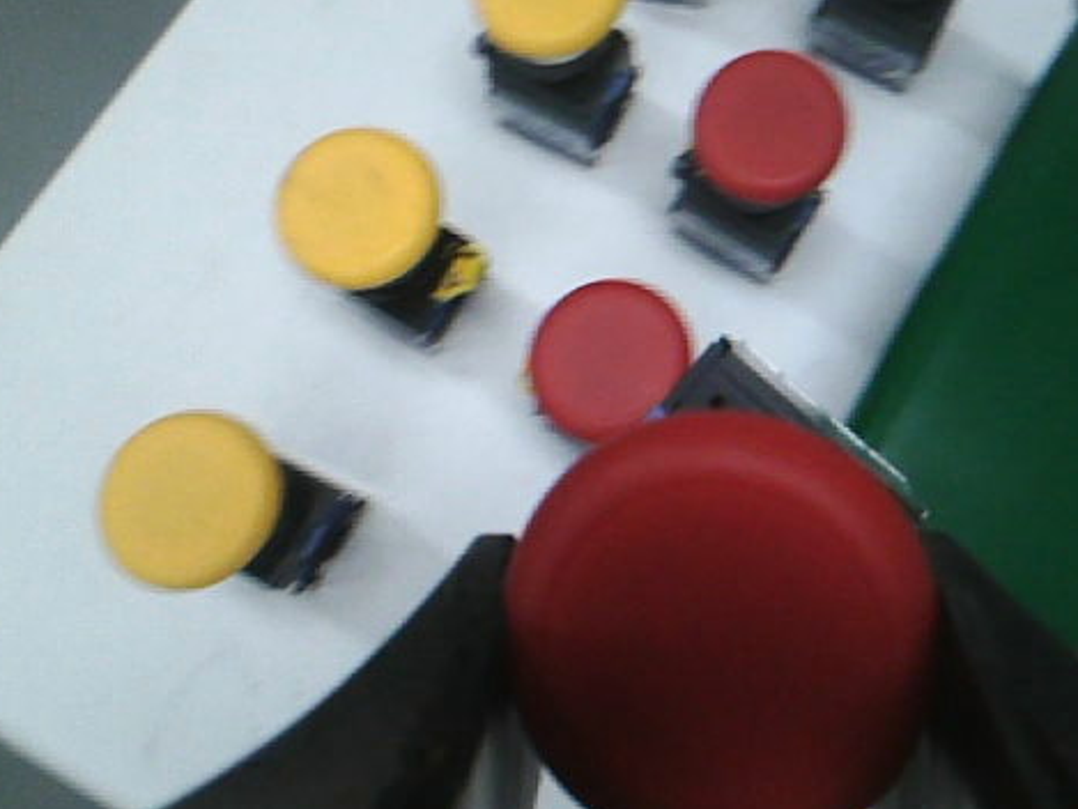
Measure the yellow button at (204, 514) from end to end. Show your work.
Real size ≈ 3.7 cm
Opposite edges: (129, 440), (250, 560)
Size in pixels = √((250 − 129)² + (560 − 440)²) = 170 px
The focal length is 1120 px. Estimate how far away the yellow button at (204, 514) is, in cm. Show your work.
Depth = focal length × real size ÷ size in pixels = 1120 × 3.7 ÷ 170 = 24.4 cm
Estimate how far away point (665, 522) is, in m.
0.101
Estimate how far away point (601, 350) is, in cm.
25.6
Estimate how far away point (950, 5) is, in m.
0.320
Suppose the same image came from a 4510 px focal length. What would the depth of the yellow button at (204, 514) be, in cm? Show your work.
Depth = focal length × real size ÷ size in pixels = 4510 × 3.7 ÷ 170 = 98.2 cm
